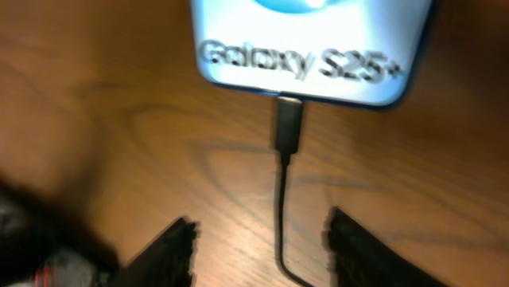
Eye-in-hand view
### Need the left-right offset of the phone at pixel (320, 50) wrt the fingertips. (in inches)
I'd say 0.9 in to the right.

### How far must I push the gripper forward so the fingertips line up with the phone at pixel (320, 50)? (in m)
0.017 m in the pointing direction.

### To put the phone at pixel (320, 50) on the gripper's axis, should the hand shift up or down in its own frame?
It's up.

